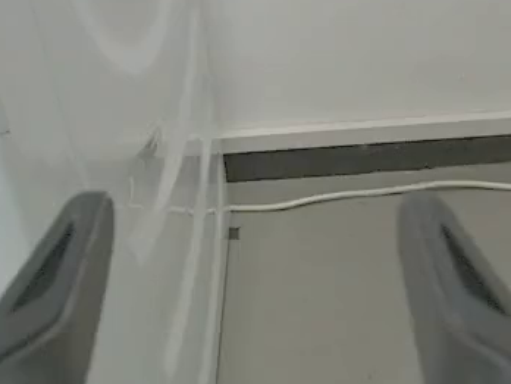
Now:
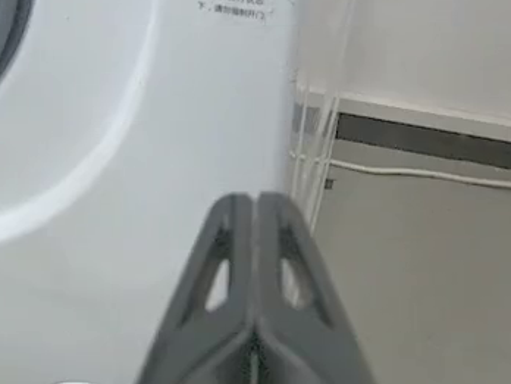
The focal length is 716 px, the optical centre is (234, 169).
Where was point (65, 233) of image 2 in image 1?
out of view
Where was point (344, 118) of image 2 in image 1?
[232, 159]
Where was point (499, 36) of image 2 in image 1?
[367, 33]
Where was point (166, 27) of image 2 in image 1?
out of view
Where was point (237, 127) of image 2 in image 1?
out of view
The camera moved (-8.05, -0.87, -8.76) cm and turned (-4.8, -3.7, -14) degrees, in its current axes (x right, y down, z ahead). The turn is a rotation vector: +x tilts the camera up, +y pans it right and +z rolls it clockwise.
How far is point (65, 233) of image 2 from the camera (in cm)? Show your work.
Same point in image 1: out of view, so can't triangulate
Estimated depth ≈ 42.8 cm
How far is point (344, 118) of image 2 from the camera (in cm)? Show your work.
Same point in image 1: (232, 159)
Lens distortion: small
Without the rotation = (232, 159) rotated by (4.8, 3.7, 14) degrees = (288, 105)
Disparity in x = 288 − 344 = -56 px
Pixels from centre = 288 − 234 = 54 px
Depth = (focal length × move right − pixels from centre × move ahead) ÷ disparity = (716 × (-8.05) − 54 × (-8.76)) ÷ (-56) = (-5763.8 − (-473.04)) ÷ (-56) = -5290.76 ÷ (-56) = 94.5 cm
